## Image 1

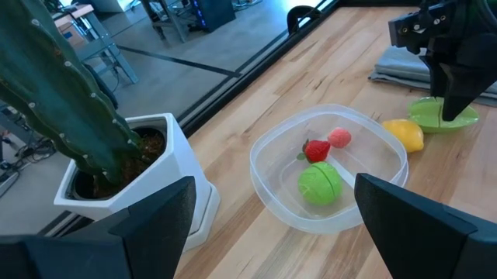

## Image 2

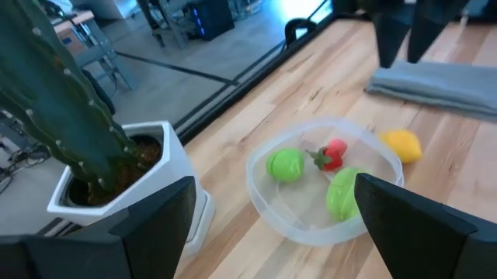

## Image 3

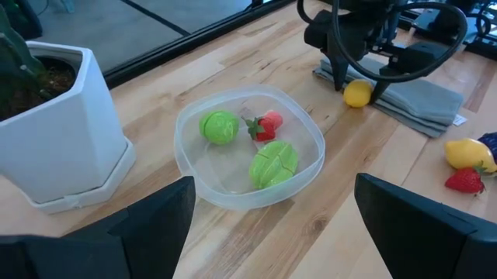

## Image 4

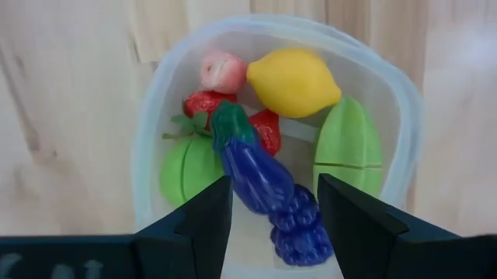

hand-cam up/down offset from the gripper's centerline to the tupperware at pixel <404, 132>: Up 0.7 cm.
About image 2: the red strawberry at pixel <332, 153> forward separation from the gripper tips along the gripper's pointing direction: 22.7 cm.
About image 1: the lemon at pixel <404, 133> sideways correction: Right 18.7 cm.
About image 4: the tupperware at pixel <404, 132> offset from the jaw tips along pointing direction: 5.4 cm.
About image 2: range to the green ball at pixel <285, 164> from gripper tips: 23.3 cm.
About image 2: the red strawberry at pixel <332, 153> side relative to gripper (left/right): Right.
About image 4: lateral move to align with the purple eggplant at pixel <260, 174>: Left 0.5 cm.
